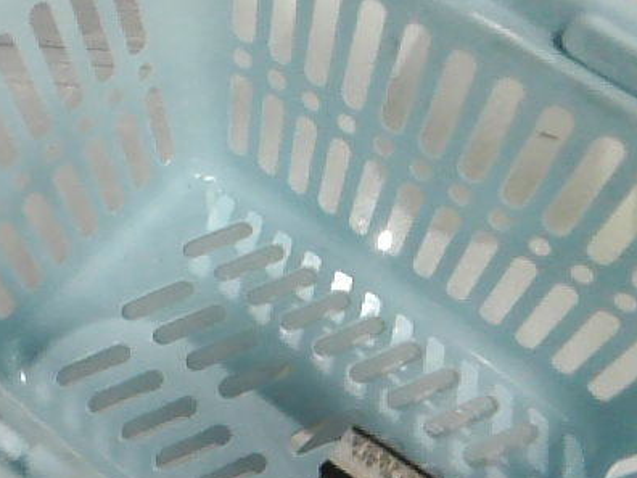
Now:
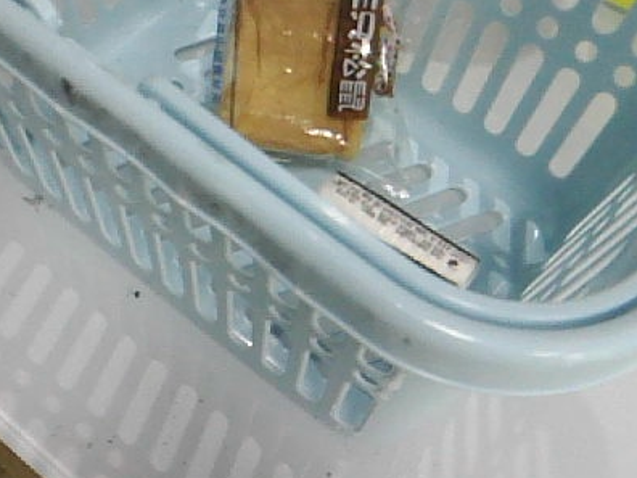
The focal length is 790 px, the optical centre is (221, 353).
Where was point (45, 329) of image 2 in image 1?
out of view
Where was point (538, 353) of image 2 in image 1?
out of view
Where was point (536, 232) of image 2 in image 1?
[576, 449]
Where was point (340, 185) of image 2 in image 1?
[356, 446]
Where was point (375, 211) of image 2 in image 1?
[395, 476]
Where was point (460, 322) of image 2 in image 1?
out of view
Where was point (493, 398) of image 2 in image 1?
out of view
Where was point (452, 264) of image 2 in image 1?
out of view
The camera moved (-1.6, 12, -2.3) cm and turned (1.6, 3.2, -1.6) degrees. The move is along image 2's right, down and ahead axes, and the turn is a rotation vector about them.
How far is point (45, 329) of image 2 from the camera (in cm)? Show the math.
In image 1: out of view, so can't triangulate
Depth ≈ 38.1 cm
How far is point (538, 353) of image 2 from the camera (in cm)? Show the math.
In image 1: out of view, so can't triangulate
Depth ≈ 17.8 cm
